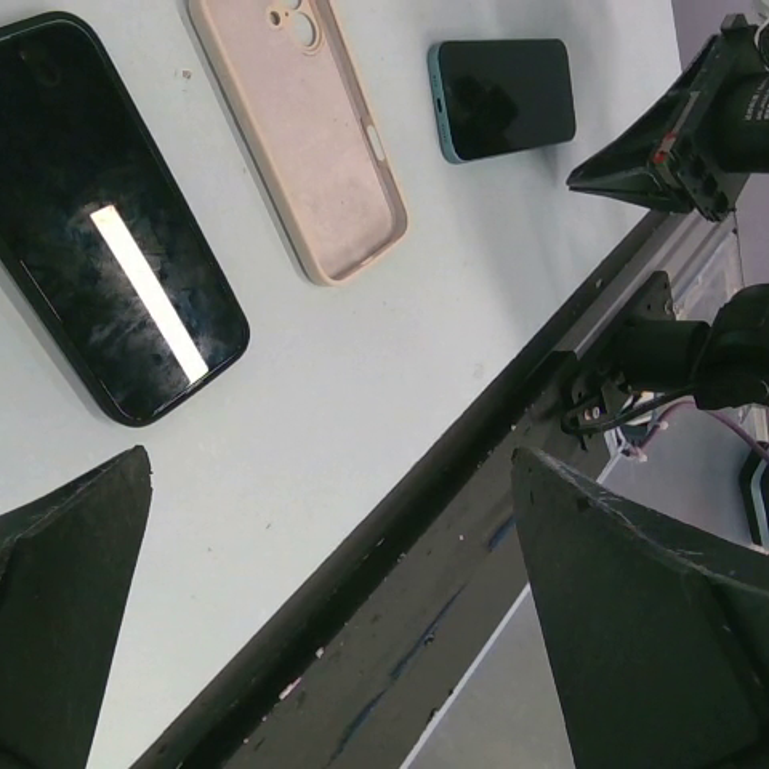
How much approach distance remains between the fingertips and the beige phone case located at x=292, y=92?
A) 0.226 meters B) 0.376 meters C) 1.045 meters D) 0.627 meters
A)
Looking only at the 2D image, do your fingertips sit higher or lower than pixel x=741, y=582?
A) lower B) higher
B)
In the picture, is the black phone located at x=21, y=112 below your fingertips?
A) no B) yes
A)
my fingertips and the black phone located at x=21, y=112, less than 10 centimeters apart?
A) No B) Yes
A)
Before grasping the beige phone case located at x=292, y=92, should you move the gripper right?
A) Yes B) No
B)
